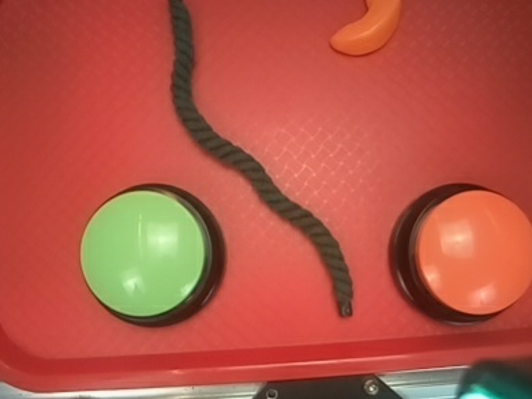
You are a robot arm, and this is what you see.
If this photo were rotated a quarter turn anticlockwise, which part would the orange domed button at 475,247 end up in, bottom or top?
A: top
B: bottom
A
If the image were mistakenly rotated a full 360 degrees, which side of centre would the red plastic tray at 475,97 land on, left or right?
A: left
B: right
B
